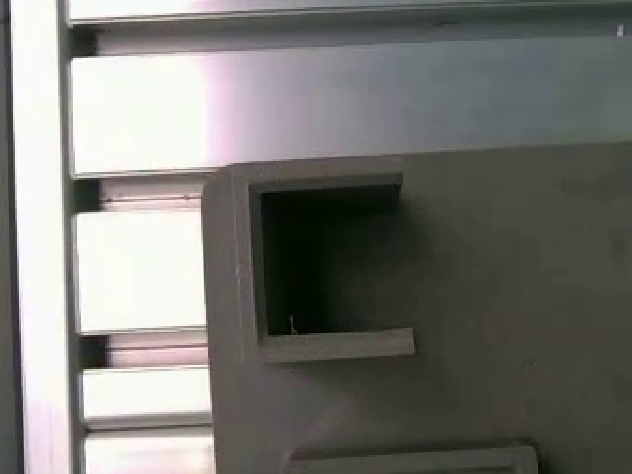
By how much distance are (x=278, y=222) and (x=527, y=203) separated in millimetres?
62

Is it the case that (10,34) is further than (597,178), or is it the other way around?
(10,34)

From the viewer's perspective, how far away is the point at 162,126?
19.5 centimetres

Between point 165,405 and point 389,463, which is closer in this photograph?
point 389,463

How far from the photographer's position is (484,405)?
0.576 feet

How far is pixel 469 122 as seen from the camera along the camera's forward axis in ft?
0.621

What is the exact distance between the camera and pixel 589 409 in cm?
17.4

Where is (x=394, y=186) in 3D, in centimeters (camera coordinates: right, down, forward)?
(1.6, -1.0, 14.9)

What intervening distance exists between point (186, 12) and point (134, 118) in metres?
0.031

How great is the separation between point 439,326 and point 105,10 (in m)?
0.118

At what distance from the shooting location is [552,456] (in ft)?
0.568

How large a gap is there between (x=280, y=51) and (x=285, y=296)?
0.068m

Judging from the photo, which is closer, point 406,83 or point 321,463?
point 321,463

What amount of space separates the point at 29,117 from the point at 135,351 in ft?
0.216

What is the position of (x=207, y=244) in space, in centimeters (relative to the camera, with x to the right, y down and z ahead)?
(-2.7, 0.2, 18.6)

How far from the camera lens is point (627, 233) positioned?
17.8 centimetres

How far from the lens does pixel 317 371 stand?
0.179 metres

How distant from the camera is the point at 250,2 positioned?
0.649 ft

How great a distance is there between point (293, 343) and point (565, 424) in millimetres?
77

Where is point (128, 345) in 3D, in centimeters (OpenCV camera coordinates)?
(-4.8, 2.8, 19.3)

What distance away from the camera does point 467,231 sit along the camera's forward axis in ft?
0.593
